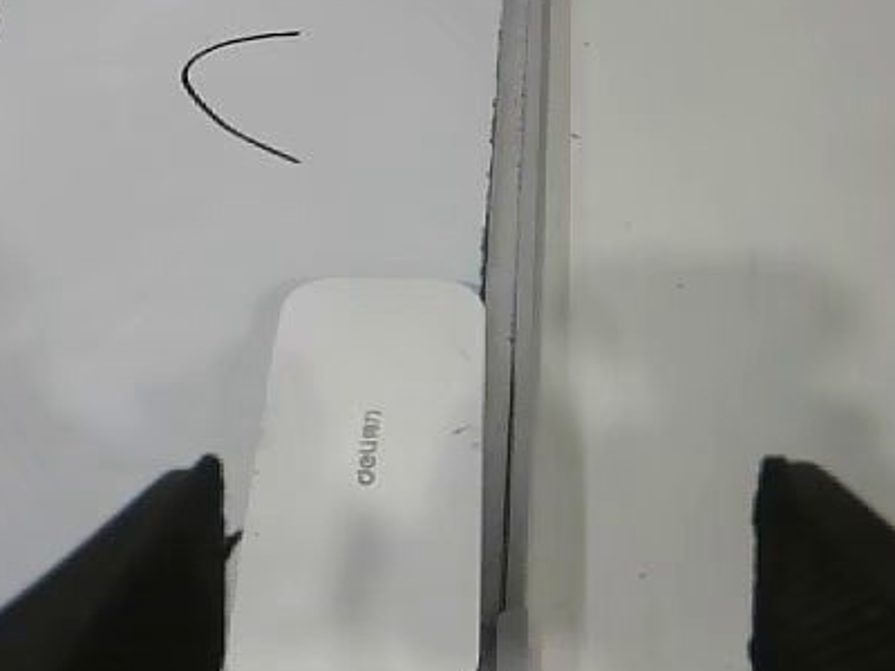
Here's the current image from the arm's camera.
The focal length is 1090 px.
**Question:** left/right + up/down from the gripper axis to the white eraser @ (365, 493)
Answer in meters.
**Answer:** 0.027 meters to the left; 0.079 meters down

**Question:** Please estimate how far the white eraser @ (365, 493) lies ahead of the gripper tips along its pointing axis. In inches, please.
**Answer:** around 5.0 inches

